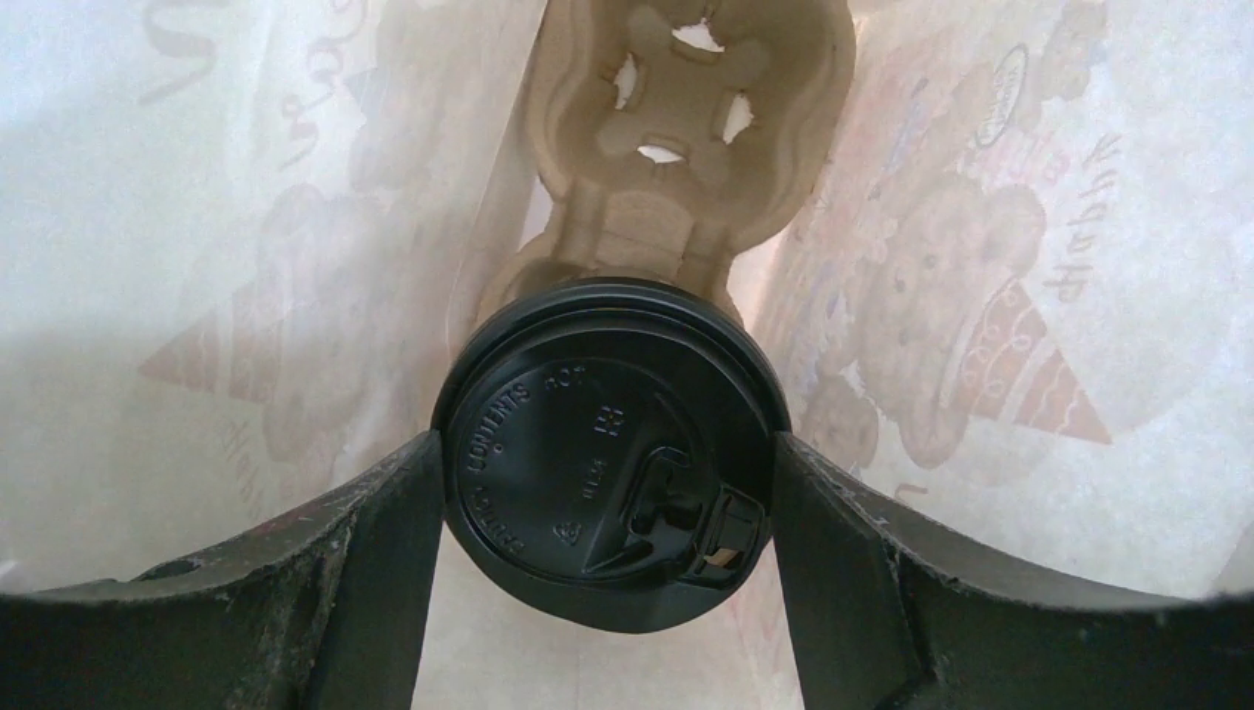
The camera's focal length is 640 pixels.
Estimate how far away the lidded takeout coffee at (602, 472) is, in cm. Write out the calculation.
Actual span ≈ 8.0 cm
Opposite edges: (578, 621), (634, 280)
Apparent span = √((634 - 578)² + (621 - 280)²) = 346 px
Depth = focal length · actual span / apparent span = 640 · 8.0 / 346 = 14.8 cm
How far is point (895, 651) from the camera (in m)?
0.081
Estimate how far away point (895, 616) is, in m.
0.081
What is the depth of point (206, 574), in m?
0.070
